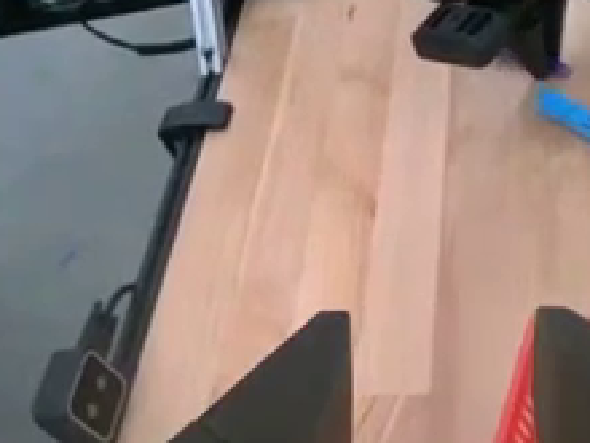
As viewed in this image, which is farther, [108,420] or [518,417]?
[108,420]

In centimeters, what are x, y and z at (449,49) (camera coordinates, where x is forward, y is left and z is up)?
(52.0, -9.5, 10.4)

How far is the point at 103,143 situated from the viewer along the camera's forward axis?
2094mm

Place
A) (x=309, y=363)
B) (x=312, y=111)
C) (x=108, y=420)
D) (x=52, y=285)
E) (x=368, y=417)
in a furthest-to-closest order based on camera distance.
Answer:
1. (x=52, y=285)
2. (x=312, y=111)
3. (x=108, y=420)
4. (x=368, y=417)
5. (x=309, y=363)

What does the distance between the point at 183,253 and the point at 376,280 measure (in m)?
0.15

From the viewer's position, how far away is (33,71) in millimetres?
2401

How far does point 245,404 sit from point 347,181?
0.54m

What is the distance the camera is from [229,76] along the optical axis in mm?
730

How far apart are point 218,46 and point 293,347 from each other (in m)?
0.67

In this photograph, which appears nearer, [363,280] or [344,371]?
[344,371]

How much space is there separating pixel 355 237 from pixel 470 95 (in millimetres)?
142

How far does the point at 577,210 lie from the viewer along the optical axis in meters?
0.53

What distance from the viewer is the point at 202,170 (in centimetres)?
66.9

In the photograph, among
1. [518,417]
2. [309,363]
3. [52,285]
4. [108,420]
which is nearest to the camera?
[309,363]

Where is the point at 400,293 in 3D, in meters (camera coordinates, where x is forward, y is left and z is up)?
(0.537, -0.067, -0.045)

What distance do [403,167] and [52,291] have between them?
4.541 ft

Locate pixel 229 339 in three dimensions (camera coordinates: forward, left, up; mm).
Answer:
(560, 40, -75)

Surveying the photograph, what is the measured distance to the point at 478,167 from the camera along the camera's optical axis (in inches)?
22.77

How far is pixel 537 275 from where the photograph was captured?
0.51m

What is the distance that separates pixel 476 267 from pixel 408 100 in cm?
16.4

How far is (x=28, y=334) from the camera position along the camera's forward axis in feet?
5.89

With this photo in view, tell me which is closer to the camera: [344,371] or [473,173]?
[344,371]

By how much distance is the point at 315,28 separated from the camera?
0.73 m
